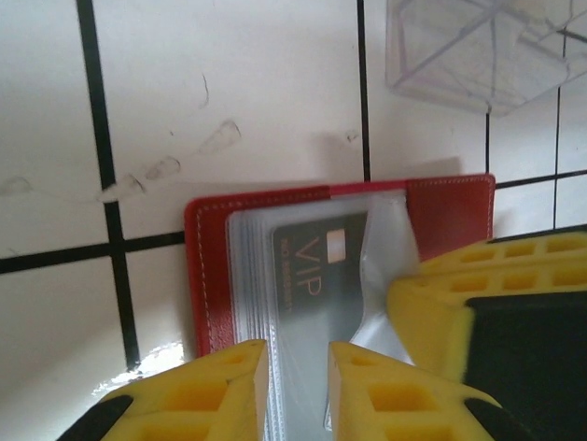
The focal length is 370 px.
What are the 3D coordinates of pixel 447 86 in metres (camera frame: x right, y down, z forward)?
(0.077, -0.067, 0.184)

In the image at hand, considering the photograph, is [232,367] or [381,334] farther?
[381,334]

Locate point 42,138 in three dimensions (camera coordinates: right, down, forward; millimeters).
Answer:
(-62, -20, 90)

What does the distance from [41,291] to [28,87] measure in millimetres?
50

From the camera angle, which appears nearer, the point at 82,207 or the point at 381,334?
the point at 82,207

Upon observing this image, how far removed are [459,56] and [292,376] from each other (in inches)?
6.80

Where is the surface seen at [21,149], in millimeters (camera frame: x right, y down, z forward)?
(-65, -17, 88)

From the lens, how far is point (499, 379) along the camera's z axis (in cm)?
8.9

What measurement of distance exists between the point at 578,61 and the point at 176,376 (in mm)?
349

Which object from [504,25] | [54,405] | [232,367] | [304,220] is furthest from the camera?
[504,25]

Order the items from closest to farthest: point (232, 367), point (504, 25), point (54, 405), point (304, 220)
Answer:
1. point (232, 367)
2. point (54, 405)
3. point (304, 220)
4. point (504, 25)

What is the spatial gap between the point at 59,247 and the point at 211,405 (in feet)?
0.189

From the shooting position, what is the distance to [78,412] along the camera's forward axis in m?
0.099

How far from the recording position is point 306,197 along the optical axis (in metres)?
0.131

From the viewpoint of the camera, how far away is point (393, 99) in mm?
163

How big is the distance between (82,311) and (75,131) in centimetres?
4.8

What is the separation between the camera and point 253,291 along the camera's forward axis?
119 millimetres

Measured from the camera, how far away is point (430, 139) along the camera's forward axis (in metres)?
0.180

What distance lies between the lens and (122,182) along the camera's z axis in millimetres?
102

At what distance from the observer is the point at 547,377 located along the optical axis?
0.271ft

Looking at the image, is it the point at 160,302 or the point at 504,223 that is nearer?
the point at 160,302

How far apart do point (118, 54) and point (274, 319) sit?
91 mm

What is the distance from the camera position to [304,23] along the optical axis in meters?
0.133
